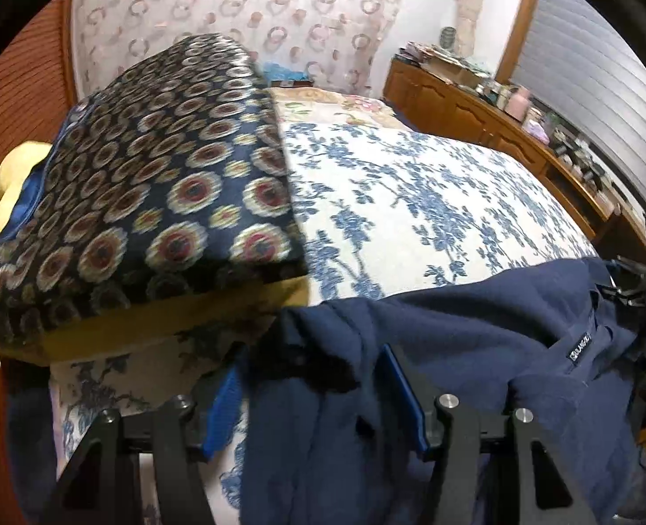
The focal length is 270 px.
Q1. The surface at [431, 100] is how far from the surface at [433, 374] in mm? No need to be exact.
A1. 1994

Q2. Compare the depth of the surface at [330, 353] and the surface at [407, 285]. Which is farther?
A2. surface at [407, 285]

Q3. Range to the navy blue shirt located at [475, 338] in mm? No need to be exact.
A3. 122

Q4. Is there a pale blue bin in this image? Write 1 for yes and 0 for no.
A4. 0

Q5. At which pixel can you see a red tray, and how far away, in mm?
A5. Not in frame.

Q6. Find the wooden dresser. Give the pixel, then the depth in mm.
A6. [497, 112], 1162 millimeters

